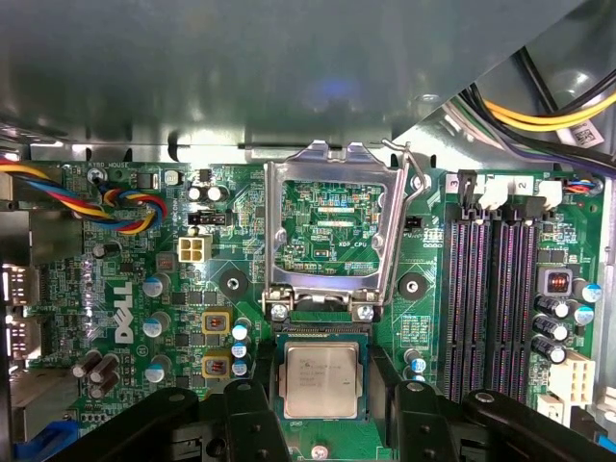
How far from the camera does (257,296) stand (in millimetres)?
159

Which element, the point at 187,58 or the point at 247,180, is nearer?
the point at 187,58

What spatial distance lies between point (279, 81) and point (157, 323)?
0.113 m

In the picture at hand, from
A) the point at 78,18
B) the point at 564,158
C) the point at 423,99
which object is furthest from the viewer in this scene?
the point at 564,158

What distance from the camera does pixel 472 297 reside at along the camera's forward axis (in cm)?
15.7

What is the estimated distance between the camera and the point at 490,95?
0.538ft

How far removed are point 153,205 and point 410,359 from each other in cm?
12.1

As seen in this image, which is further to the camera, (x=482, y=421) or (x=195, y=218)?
(x=195, y=218)

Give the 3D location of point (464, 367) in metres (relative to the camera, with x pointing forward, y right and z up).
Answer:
(0.158, 0.065, -0.055)

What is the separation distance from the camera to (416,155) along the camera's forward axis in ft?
0.537

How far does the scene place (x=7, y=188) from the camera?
0.128 m

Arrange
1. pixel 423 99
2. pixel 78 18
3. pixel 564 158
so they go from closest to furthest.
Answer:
1. pixel 78 18
2. pixel 423 99
3. pixel 564 158

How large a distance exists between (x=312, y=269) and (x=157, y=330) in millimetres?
67

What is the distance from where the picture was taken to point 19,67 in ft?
0.239

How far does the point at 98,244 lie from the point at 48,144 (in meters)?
0.052

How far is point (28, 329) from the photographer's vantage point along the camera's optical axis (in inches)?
6.04

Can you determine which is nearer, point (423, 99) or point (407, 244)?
point (423, 99)

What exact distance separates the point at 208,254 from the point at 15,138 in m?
0.090

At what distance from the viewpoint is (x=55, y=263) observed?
0.157 meters

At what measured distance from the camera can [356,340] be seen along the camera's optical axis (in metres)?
0.155

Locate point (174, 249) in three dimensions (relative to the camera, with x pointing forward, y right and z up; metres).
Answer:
(0.157, -0.055, -0.006)

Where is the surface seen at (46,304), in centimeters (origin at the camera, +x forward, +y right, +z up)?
(15.8, -11.0, -2.9)

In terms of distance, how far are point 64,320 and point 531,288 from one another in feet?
0.640
